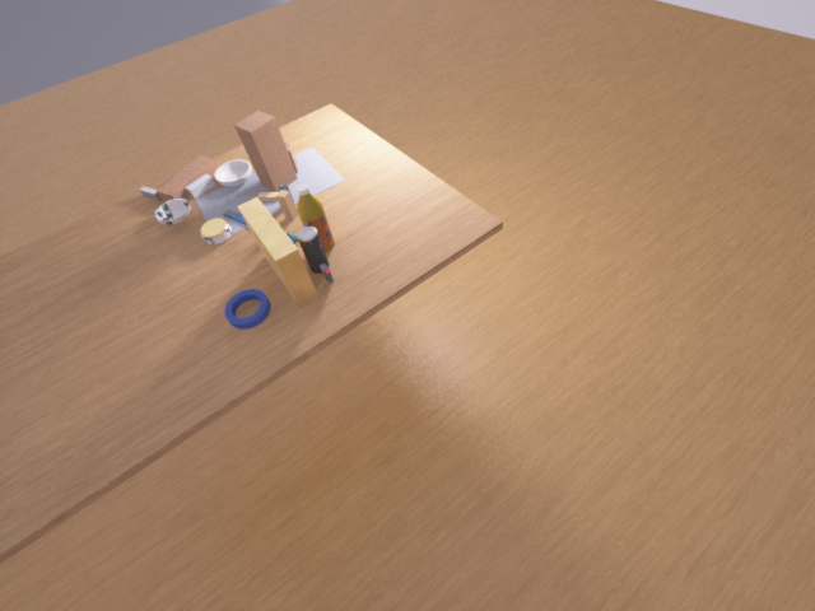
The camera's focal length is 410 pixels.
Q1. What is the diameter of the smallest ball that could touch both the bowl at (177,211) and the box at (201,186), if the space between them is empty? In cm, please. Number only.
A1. 4.1

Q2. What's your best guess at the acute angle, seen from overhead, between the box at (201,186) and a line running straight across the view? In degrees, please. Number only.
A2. 53

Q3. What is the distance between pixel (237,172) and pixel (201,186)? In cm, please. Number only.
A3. 12.9

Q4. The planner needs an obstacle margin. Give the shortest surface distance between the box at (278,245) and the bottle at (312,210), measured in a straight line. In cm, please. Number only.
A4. 6.8

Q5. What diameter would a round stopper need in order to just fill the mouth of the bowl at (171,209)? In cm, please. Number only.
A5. 10.0

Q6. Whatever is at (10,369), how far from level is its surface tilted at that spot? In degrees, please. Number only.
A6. 0

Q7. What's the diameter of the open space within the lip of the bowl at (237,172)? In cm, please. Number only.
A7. 11.3

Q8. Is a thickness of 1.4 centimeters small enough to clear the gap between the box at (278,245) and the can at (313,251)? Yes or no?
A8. Yes

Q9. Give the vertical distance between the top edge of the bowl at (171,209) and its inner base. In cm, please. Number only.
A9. 3.1

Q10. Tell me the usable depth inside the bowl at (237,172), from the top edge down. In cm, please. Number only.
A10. 3.1

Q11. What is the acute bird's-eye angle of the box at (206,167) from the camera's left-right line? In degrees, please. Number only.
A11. 64

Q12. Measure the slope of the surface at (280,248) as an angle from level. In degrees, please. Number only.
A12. 1

